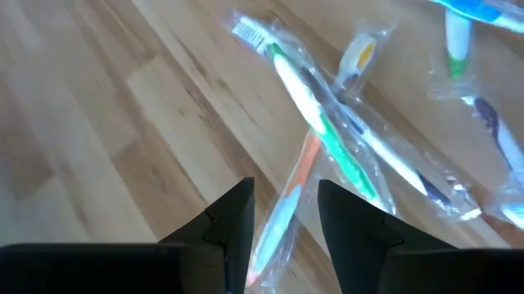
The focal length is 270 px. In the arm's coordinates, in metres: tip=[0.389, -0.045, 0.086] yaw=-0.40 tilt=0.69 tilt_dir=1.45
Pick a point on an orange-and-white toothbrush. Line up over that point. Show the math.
Orange-and-white toothbrush: pixel (288, 198)
Where the gripper would land: (303, 210)
Gap right in the image ≈ -0.010 m
Gap up in the image ≈ 0.008 m
Image right, in the arm's axes = (cos(yaw), sin(yaw)) = (cos(-0.40), sin(-0.40)) = (0.921, -0.389)
Image up, in the arm's axes = (-sin(yaw), cos(yaw)) = (0.389, 0.921)
Move = gap right · image right + gap up · image up = -0.010 · (0.921, -0.389) + 0.008 · (0.389, 0.921) = (-0.006, 0.011) m
Goal = tip + move = (0.389, -0.045) + (-0.006, 0.011) = (0.383, -0.034) m
Length of the move = √((-0.006)² + 0.011²) = 0.013 m
Lined up to begin with (within 0.02 m)? 0.013 < 0.02, so yes
